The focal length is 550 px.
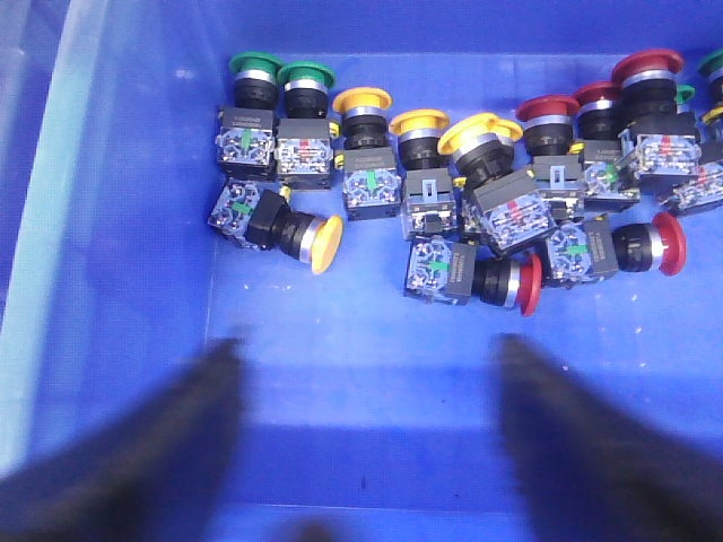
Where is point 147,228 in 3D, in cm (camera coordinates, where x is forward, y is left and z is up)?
(25.8, 10.0, 0.8)

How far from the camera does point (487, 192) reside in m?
0.31

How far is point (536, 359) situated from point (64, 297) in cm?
16.5

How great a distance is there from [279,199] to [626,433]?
0.27 m

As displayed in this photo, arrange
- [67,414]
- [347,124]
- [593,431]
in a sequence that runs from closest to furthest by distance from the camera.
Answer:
[593,431] < [67,414] < [347,124]

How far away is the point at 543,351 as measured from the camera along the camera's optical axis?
1.094 ft

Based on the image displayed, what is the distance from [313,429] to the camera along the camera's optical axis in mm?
325

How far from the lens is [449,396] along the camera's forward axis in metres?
0.33

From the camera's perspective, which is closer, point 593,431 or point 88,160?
point 593,431

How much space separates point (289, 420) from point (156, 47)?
0.21 metres

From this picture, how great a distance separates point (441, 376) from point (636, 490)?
26.6 cm

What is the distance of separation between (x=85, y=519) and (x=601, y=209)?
33.8 cm

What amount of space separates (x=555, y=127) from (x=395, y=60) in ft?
0.40

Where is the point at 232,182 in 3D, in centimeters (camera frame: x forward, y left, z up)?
(33.8, 7.9, 3.9)

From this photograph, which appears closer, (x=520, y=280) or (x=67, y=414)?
(x=67, y=414)

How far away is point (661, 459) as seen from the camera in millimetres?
72

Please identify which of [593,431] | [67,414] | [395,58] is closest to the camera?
[593,431]

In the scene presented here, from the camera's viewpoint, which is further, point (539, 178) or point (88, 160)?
point (539, 178)

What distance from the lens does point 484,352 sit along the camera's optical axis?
33.5 cm

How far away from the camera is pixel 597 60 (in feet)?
1.27

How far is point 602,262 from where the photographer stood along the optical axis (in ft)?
1.06

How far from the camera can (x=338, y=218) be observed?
33.1 cm

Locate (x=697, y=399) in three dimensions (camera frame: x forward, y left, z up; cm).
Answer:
(32.4, -19.4, -8.9)
